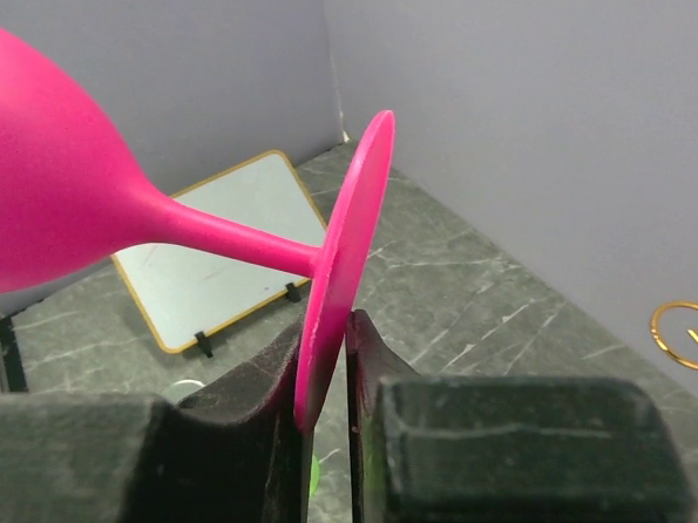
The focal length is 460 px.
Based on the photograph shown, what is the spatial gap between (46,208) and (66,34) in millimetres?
649

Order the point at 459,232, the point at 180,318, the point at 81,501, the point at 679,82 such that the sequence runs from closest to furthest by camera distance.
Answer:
the point at 81,501 < the point at 679,82 < the point at 180,318 < the point at 459,232

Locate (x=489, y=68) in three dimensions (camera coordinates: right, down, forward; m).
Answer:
(0.176, -0.241, 0.571)

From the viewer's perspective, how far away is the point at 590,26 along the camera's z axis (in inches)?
17.26

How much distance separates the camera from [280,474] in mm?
75

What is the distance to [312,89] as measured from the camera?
884mm

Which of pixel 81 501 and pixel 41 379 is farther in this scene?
pixel 41 379

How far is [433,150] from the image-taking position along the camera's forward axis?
29.88 inches

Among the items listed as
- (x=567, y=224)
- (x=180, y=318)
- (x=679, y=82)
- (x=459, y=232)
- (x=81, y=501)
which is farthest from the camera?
(x=459, y=232)

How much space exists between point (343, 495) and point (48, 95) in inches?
20.71

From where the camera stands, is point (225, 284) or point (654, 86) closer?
point (654, 86)

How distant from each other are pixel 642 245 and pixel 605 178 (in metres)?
0.09

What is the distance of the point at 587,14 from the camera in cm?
43.5

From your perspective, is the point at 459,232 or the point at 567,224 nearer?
the point at 567,224

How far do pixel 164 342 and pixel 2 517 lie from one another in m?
0.67

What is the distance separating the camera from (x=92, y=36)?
2.045 ft

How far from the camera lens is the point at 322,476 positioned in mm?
548

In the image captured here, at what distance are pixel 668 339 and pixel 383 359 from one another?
594 mm

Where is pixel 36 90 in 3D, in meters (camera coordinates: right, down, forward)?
(-0.076, -0.042, 0.112)

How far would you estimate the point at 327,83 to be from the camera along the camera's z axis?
897 mm

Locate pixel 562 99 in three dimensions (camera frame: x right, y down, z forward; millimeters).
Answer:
(237, -180, 506)

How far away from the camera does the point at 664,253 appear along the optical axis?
0.50m

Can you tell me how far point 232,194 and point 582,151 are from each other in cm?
48.5
